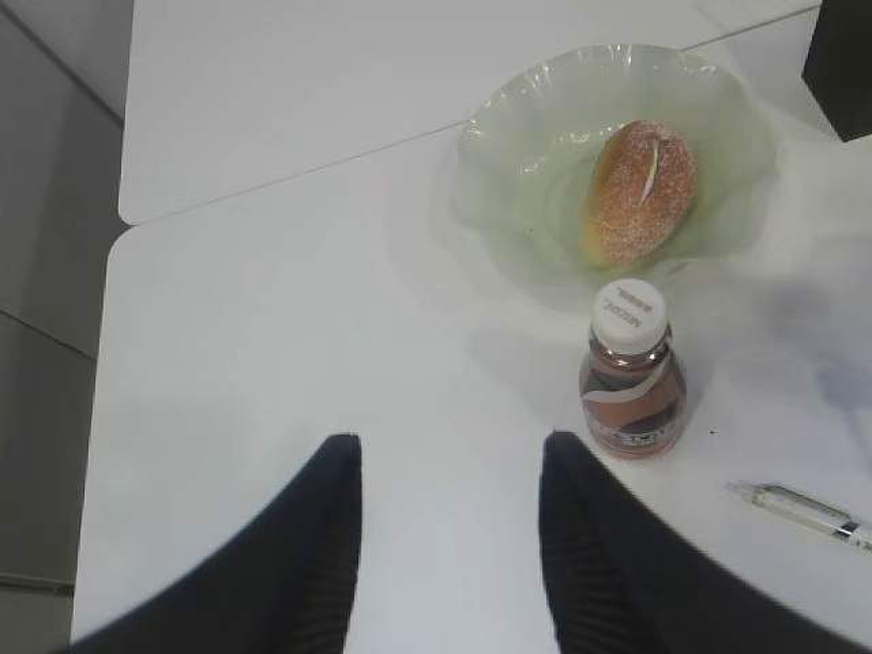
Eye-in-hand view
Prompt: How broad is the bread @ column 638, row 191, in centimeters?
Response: ~6 cm.

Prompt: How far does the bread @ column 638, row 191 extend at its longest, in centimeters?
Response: ~10 cm.

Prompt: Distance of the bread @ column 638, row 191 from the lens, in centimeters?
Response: ~44 cm.

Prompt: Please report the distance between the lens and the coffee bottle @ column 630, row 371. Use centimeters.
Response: ~31 cm.

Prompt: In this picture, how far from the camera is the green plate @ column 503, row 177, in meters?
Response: ~0.52 m.

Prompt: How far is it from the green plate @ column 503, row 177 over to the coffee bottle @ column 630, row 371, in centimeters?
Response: ~25 cm.

